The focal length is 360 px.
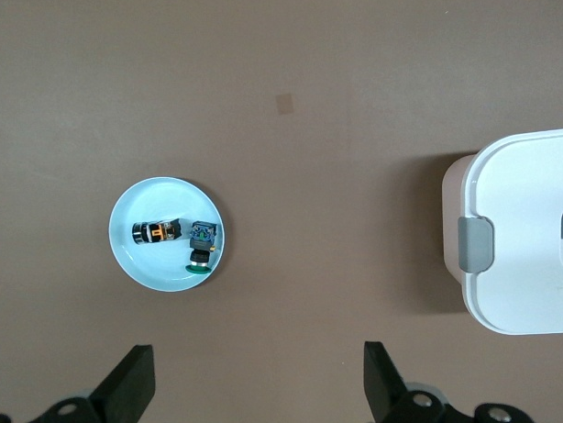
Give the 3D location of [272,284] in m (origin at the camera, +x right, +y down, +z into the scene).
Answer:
(-0.014, 0.120, 0.579)

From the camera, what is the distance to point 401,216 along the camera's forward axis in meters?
0.55

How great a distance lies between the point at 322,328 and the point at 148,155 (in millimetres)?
395

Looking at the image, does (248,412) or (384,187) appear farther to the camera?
(248,412)

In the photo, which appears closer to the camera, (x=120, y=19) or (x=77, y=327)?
(x=120, y=19)

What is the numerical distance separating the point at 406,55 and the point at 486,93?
0.13m

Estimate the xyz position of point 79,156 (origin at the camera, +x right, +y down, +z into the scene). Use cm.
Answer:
(-32.1, -8.7, 56.4)

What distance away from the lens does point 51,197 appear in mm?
577

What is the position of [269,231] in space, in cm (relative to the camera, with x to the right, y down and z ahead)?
(-2.0, 3.2, 56.6)

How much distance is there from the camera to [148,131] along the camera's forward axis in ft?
1.81

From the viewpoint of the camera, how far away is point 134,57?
537 millimetres

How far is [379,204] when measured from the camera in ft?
1.81

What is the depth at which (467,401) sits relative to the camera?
23.22 inches

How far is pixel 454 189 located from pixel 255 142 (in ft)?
0.95

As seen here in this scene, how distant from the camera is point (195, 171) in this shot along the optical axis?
1.831 ft

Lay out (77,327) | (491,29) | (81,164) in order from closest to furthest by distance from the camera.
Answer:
1. (491,29)
2. (81,164)
3. (77,327)

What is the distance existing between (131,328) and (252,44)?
50.2 cm

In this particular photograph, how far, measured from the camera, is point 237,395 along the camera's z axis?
0.61 metres

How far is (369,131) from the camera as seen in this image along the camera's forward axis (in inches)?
21.07

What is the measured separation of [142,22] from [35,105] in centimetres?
21.5

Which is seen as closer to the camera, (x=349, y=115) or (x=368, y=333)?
(x=349, y=115)

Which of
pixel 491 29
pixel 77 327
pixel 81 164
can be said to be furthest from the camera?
pixel 77 327

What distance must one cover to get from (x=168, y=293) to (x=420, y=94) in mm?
506
